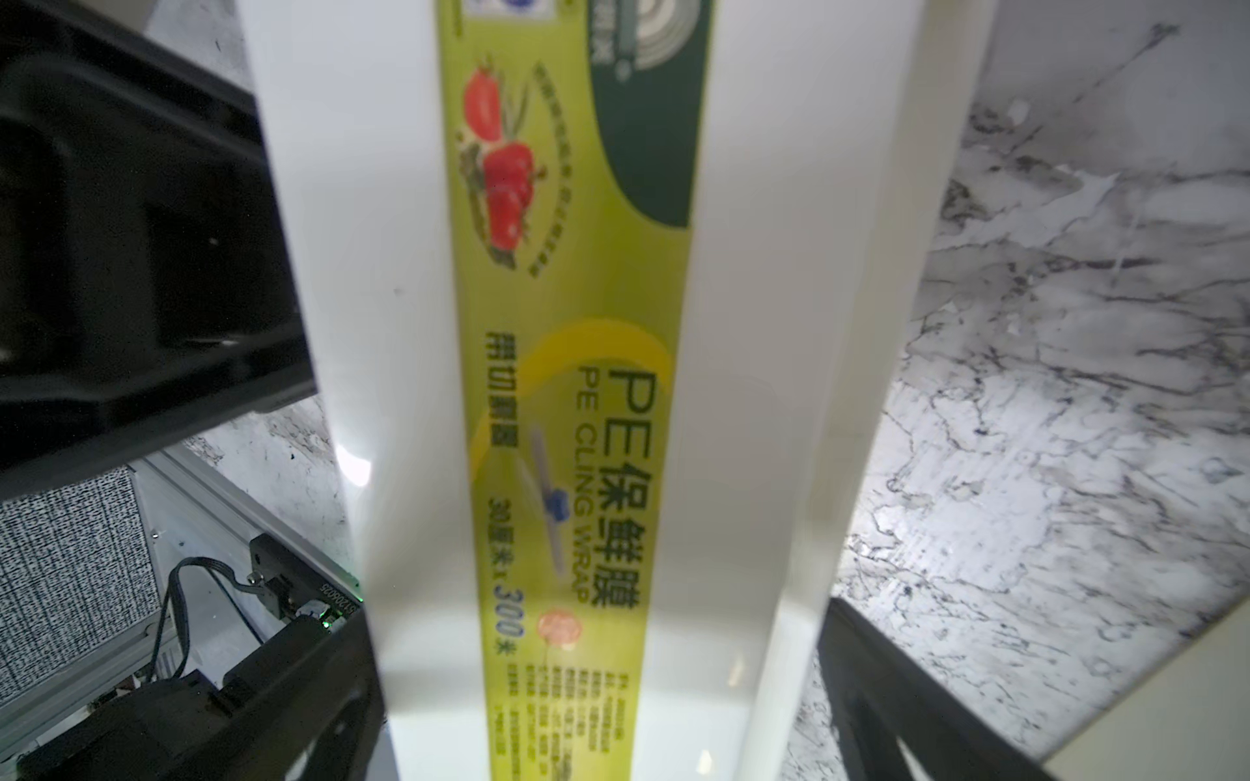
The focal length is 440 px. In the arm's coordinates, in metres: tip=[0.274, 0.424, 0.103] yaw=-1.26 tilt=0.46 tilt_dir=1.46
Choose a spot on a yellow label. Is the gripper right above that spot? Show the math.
Yellow label: at (570, 79)
Going straight down, the gripper lands at: (706, 460)
Offset right in the picture ≈ 0.003 m
Offset up in the picture ≈ 0.091 m
Picture right, in the arm's axes = (cos(yaw), sin(yaw)) = (cos(-1.26), sin(-1.26)) = (0.306, -0.952)
Picture up, in the arm's axes = (-sin(yaw), cos(yaw)) = (0.952, 0.306)
Move = offset right × picture right + offset up × picture up = 0.003 × (0.306, -0.952) + 0.091 × (0.952, 0.306) = (0.088, 0.025) m
New position = tip + move = (0.274, 0.424) + (0.088, 0.025) = (0.362, 0.449) m
Length of the move = √(0.088² + 0.025²) = 0.091 m
Lined up (within 0.02 m)? 0.091 ≥ 0.02, so no
